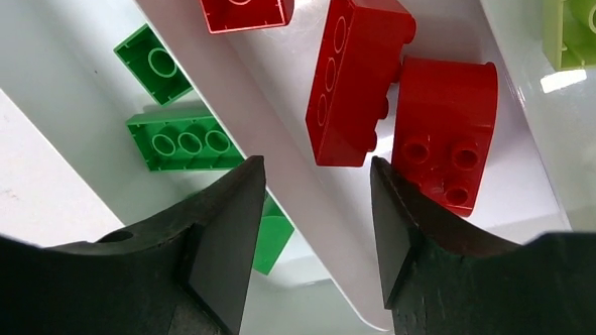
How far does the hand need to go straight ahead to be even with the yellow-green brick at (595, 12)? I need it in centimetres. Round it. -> about 2 centimetres
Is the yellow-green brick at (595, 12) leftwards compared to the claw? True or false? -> false
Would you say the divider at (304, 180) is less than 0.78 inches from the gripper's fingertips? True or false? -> false
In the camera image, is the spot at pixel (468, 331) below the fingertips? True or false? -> true
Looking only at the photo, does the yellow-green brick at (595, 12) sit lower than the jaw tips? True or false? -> false
